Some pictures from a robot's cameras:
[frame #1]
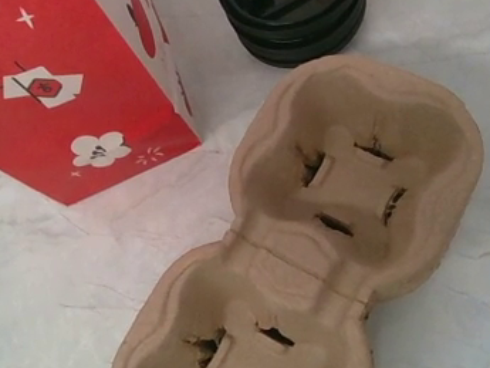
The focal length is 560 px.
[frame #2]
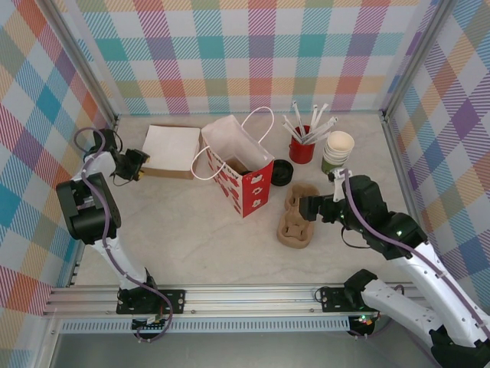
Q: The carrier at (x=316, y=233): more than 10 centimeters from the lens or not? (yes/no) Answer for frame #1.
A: yes
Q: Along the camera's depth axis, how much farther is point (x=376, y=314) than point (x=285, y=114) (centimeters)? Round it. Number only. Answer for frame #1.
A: 4
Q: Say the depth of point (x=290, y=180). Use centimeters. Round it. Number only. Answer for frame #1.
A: 30
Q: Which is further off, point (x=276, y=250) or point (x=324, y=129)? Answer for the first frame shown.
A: point (x=324, y=129)
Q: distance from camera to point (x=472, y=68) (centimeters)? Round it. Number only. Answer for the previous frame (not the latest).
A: 35
